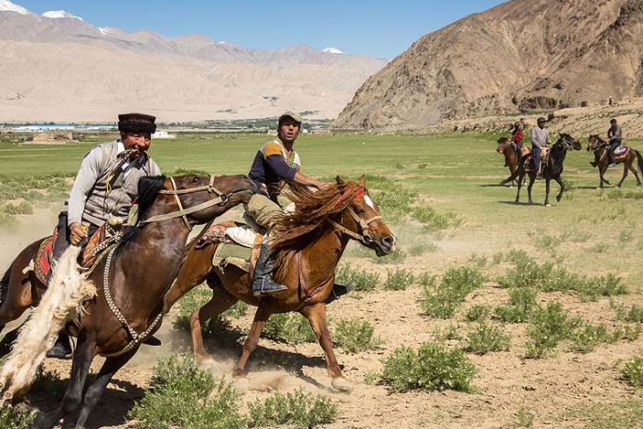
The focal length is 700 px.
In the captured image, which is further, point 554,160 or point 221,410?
point 554,160

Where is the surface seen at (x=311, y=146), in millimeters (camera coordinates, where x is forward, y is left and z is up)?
(73802, 1068, 7143)

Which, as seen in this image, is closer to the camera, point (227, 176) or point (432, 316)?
point (227, 176)

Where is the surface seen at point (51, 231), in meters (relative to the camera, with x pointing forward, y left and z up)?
(18.87, 7.35, -0.47)

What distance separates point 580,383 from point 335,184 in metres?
3.44

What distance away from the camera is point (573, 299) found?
1175cm

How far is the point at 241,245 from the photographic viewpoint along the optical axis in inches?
316

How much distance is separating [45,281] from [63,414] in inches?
50.8

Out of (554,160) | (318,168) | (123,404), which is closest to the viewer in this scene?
(123,404)

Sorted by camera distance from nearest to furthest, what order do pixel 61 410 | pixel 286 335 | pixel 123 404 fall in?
pixel 61 410, pixel 123 404, pixel 286 335

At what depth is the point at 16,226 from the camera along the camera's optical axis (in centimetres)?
1887

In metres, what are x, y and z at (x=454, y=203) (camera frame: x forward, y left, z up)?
(24.68, -4.67, 0.38)

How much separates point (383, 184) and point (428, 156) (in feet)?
78.5

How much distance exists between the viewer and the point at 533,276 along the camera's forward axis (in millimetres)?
12637

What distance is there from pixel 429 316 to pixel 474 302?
1.25 metres

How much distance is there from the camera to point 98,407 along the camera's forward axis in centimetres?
721

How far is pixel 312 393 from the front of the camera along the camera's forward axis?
7606 millimetres

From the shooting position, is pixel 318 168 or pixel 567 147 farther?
pixel 318 168

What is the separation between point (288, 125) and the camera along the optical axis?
7.82 meters

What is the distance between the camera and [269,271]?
7.73 meters

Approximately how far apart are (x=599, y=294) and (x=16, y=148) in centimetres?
6854

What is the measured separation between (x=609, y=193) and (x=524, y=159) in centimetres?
319

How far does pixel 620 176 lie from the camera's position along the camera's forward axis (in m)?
33.5
